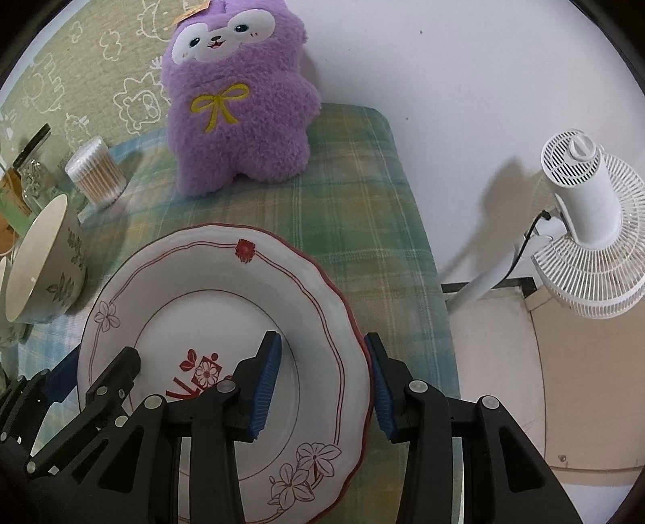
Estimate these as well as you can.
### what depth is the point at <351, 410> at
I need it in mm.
88 millimeters, roughly.

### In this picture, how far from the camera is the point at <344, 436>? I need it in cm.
I'd say 8.3 centimeters.

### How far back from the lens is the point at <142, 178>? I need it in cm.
Maybe 21.4 centimeters.

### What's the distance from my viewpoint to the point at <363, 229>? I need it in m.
I'd estimate 0.166 meters.

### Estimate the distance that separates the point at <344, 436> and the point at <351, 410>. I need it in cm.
~1.1 centimeters

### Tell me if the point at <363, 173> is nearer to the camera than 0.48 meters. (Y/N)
Y

